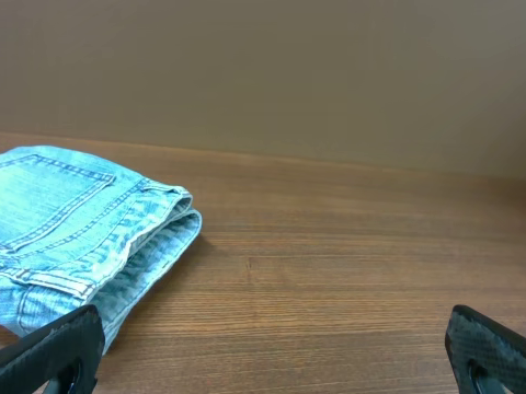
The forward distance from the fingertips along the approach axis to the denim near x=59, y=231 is 8 inches.
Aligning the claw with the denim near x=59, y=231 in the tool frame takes 8 inches left and 4 inches down.
